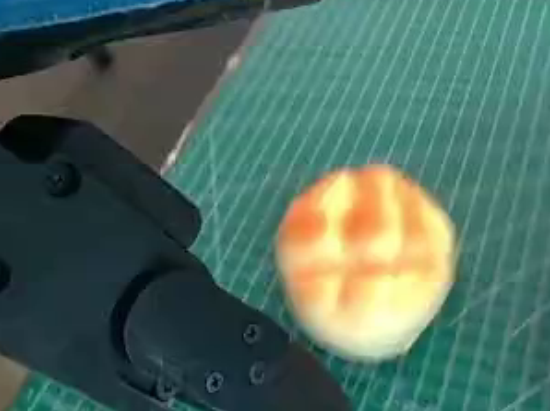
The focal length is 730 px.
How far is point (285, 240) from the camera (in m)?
0.30
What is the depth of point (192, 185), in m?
0.39
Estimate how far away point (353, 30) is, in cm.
46.1
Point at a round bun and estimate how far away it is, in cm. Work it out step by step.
Location: (366, 260)
Edges: (305, 333), (419, 185)
Apparent size = sqrt((419 - 305)**2 + (333 - 185)**2) = 187 px
Actual size ~ 7.7 cm
Depth = focal length * actual size / apparent size = 730 * 7.7 / 187 = 30.1 cm
